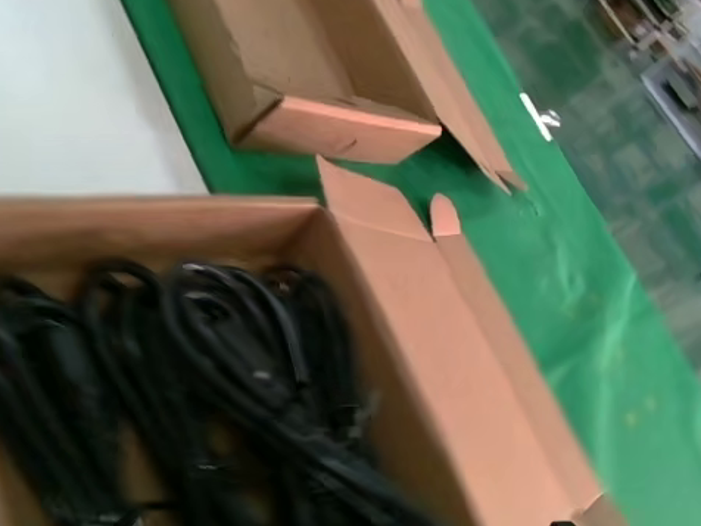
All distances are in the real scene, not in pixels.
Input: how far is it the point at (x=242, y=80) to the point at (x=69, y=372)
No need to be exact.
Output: That's roughly 205mm.
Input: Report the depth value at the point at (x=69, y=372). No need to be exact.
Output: The depth is 213mm.
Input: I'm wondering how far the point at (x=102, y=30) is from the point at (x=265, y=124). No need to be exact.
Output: 122mm
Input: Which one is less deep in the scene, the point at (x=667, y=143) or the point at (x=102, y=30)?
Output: The point at (x=102, y=30) is in front.
